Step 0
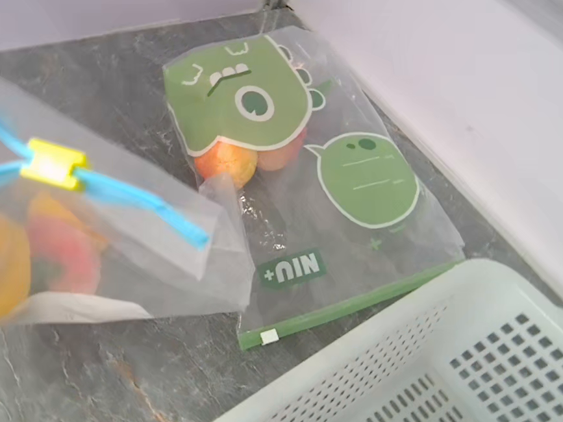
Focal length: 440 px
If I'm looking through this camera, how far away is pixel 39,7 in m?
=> 0.565m
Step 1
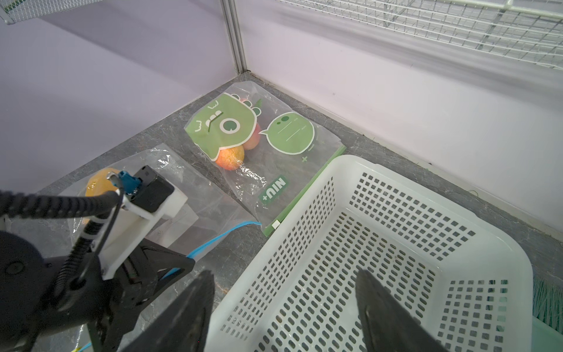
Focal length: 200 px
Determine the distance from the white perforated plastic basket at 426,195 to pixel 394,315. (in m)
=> 0.281m
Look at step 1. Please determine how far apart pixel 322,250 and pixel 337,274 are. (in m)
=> 0.044m
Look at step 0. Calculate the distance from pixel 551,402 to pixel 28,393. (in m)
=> 0.407m
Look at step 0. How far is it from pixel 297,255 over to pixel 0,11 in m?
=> 0.492m
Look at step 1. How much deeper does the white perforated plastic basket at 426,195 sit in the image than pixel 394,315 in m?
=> 0.221m
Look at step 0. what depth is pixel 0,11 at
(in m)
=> 0.532m
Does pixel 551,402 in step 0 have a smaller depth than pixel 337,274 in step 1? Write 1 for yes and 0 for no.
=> 0
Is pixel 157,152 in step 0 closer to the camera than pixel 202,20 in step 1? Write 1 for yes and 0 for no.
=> 1
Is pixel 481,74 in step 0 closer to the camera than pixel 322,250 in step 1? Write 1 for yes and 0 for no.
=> 0
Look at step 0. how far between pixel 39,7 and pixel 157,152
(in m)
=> 0.277m
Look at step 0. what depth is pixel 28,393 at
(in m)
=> 0.304m
